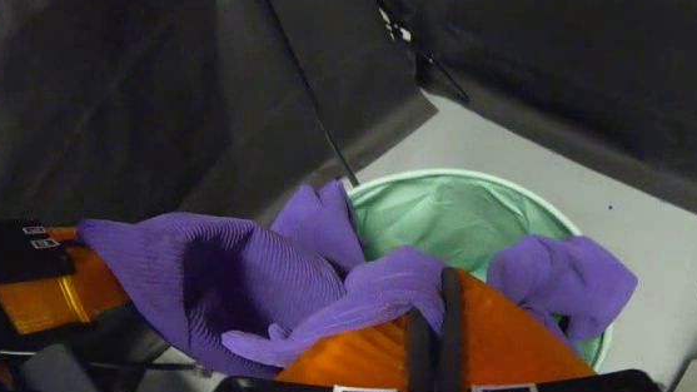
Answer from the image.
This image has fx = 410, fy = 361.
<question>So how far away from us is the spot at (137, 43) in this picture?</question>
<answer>66.2 cm</answer>
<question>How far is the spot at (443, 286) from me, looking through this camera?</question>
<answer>13.7 cm</answer>
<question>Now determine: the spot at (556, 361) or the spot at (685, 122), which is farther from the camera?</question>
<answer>the spot at (685, 122)</answer>
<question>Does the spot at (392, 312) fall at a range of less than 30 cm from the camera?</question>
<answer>yes</answer>
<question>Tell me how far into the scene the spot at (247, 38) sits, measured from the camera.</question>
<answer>74.7 cm</answer>
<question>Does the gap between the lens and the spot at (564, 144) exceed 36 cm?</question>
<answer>yes</answer>
